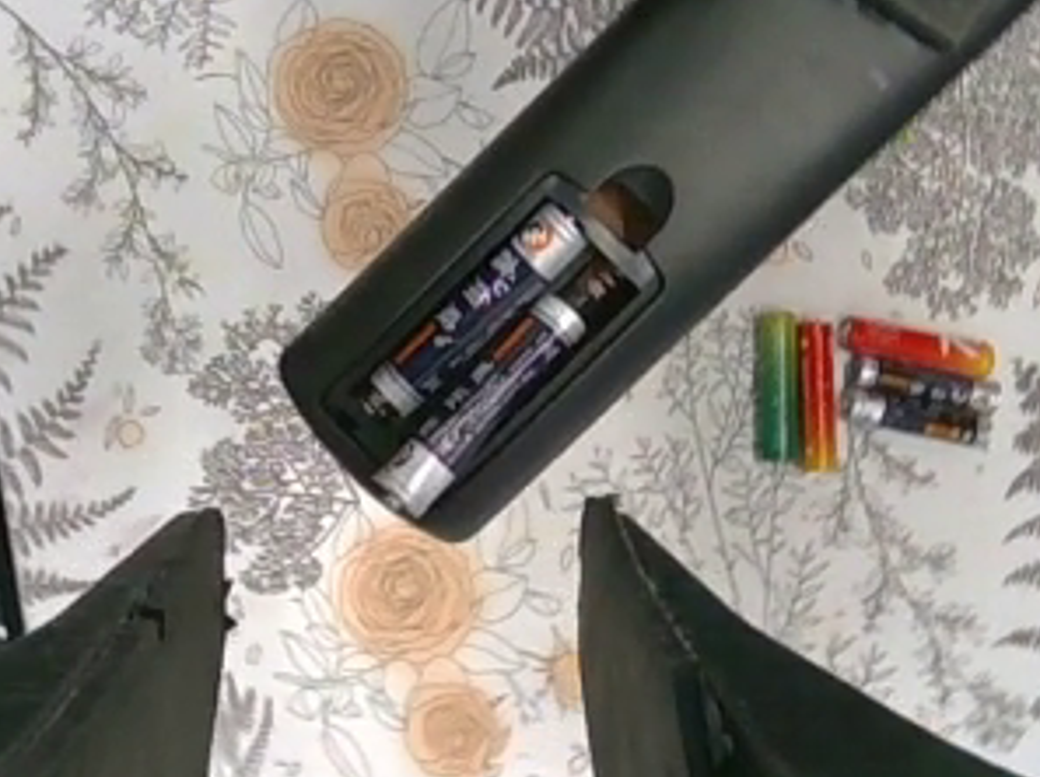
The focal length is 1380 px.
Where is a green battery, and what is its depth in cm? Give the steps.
Position in the image: (775, 330)
Edge pixels: (779, 313), (779, 460)
Size in the image = 460 - 313 = 147 px
Actual size ≈ 4.2 cm
Depth = focal length × actual size / size in the image = 1380 × 4.2 / 147 = 39.4 cm
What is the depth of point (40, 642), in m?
0.104
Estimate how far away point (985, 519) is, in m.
0.402
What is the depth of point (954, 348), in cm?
39.5
